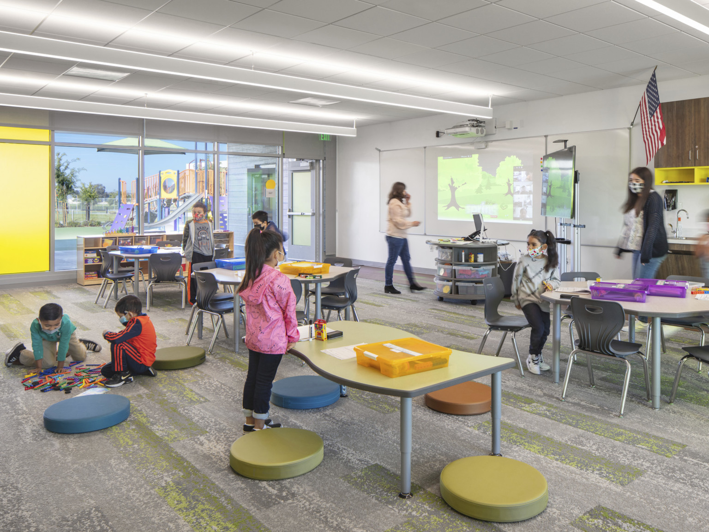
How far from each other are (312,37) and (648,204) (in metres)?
4.14

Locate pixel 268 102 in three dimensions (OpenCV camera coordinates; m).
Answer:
(-1.51, -2.86, 9.59)

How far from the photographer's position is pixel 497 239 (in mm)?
10234

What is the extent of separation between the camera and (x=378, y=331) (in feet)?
12.6

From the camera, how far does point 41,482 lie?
3057mm

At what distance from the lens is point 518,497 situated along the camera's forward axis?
2.69 meters

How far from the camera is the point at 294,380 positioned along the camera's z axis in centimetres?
464

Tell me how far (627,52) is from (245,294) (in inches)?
222

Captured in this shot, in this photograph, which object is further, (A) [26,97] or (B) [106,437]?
(A) [26,97]

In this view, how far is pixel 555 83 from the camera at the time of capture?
831cm

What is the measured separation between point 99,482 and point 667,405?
4.06 metres

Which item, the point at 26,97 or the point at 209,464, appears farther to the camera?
the point at 26,97

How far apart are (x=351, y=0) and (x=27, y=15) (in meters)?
3.11

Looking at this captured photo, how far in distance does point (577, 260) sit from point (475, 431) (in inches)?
236

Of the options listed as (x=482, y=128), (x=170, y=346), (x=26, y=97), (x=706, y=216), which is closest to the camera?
(x=170, y=346)

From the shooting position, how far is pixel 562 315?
562 cm

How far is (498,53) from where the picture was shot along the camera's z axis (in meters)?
6.56

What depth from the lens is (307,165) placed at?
14.2 m

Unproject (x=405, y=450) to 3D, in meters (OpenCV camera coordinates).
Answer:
(0.26, 0.95, 2.81)

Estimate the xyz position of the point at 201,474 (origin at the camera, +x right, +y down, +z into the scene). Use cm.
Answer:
(-88, 120, 317)

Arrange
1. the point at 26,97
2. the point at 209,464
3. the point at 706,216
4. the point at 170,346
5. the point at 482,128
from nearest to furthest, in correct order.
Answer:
the point at 209,464 → the point at 170,346 → the point at 706,216 → the point at 26,97 → the point at 482,128

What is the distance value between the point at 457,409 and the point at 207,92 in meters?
6.79

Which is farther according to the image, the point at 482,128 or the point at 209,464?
the point at 482,128
